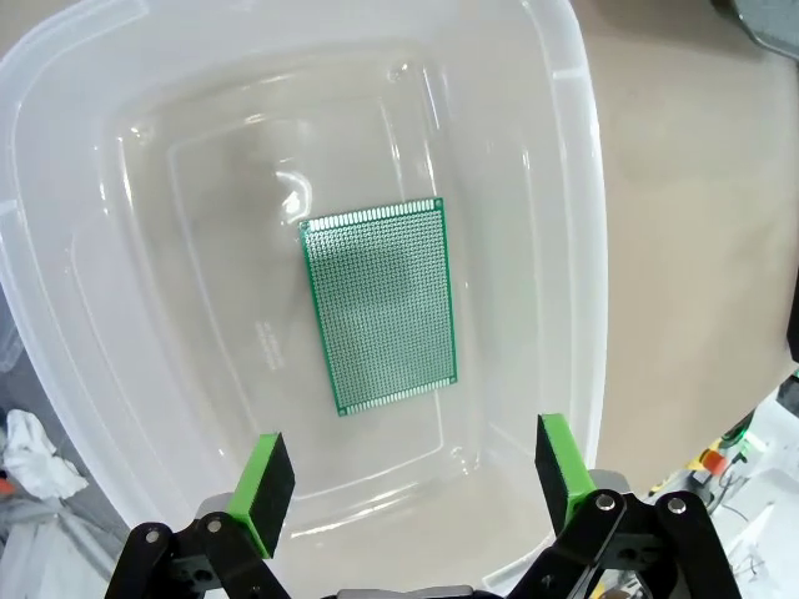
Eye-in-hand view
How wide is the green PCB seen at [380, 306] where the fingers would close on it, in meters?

approximately 0.081 m

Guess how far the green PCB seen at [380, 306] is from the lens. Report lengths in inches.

approximately 10.2 in

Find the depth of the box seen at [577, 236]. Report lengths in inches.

approximately 6.9 in

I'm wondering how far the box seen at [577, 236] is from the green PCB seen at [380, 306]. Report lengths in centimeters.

approximately 12.3 cm

